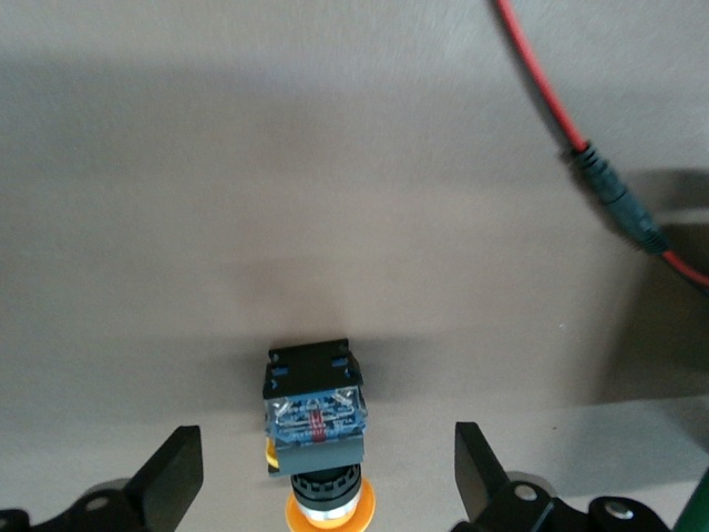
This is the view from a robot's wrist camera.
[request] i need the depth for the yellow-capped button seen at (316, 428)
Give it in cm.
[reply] The yellow-capped button seen at (316, 428) sits about 15.5 centimeters away.
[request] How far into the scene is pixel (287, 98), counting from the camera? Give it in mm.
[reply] Estimated at 130 millimeters.
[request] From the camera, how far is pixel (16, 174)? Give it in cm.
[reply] That's 12.8 centimeters.
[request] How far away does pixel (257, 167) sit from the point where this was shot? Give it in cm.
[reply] Depth: 13.8 centimeters.
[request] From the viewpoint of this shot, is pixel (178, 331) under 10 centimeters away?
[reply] No.
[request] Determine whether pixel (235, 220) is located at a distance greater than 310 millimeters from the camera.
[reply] No.
